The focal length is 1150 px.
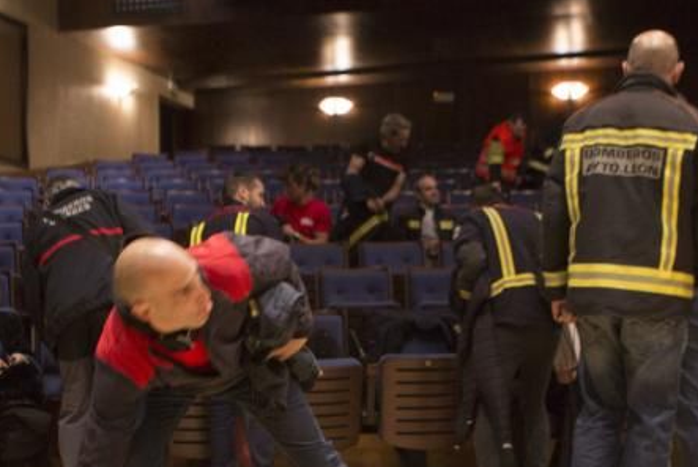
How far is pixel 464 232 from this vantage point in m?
4.73

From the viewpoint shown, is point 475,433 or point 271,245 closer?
point 271,245

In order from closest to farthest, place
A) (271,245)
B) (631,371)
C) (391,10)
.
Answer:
(271,245) → (631,371) → (391,10)

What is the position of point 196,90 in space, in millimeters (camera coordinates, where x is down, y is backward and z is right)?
(-2111, -17337, -2280)

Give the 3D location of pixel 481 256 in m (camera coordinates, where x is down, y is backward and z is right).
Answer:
(0.09, -4.59, 0.52)

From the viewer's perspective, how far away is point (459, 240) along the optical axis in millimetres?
4739

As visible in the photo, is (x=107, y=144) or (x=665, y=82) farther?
(x=107, y=144)

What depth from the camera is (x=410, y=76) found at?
52.6 feet

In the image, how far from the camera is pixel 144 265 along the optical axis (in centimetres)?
216

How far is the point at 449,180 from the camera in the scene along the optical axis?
1123 centimetres

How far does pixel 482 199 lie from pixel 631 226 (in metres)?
1.68

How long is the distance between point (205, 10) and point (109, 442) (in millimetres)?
11580

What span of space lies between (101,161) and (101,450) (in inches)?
449

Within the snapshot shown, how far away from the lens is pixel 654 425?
3.11 m

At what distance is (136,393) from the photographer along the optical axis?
2384 millimetres

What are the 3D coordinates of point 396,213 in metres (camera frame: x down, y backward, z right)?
(-0.14, -8.27, 0.34)

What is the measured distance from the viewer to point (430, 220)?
753cm

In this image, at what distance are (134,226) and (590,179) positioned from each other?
1.73 metres

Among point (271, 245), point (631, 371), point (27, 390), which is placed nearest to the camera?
point (271, 245)

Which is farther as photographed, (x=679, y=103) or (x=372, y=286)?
(x=372, y=286)

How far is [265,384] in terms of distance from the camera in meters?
2.55

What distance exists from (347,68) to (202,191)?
244 inches

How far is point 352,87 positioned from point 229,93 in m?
1.97
